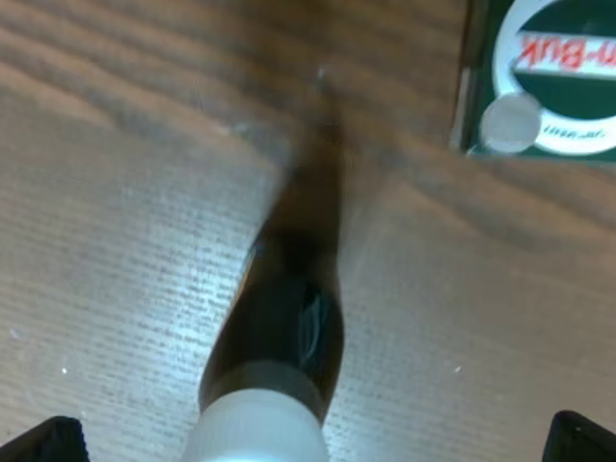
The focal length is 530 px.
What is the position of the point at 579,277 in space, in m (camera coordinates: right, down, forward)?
(0.102, 0.018, 0.200)

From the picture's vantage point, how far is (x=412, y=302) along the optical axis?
0.204 m

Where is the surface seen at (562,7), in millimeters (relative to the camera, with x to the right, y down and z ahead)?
(71, -62, 151)

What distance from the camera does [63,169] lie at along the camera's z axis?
0.192m

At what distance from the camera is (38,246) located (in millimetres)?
200

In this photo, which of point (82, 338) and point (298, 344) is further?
point (82, 338)

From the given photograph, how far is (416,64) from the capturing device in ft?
0.592

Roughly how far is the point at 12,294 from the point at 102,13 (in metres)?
0.111

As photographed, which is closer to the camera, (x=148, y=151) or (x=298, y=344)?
(x=298, y=344)

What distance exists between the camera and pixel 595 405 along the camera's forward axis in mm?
215

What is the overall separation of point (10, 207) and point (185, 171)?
68 millimetres

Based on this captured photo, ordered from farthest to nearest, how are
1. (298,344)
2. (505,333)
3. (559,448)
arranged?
(505,333)
(298,344)
(559,448)

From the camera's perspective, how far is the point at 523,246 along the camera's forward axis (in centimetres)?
19.7

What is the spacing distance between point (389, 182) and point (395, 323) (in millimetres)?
55

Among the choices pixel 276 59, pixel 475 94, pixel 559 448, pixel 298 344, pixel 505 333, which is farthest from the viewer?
pixel 505 333

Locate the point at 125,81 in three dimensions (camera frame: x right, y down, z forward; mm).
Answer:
(-63, -51, 183)

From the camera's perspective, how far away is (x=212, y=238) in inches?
7.79

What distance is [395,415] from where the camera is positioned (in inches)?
8.55

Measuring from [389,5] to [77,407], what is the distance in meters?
0.196

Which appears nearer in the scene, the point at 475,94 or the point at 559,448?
the point at 559,448

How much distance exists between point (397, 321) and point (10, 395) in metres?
0.163

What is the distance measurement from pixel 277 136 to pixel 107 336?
0.105 metres

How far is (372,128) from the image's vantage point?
18.6 cm
